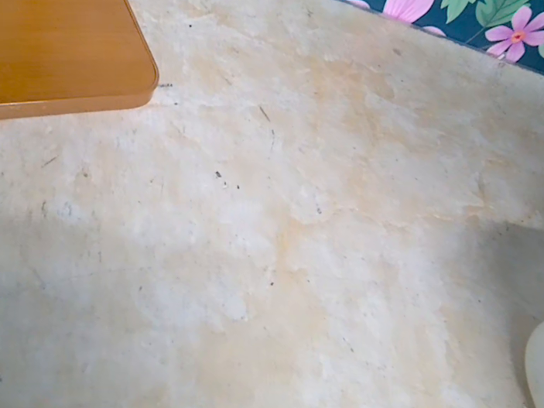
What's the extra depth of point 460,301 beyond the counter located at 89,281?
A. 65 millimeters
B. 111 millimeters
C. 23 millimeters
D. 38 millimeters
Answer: B
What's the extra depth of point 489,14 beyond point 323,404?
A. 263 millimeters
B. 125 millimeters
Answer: A
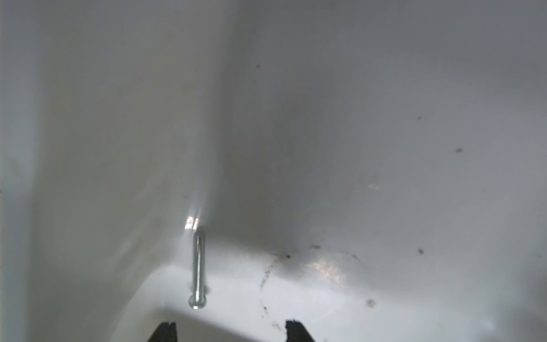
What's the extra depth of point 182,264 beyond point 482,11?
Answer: 23 millimeters
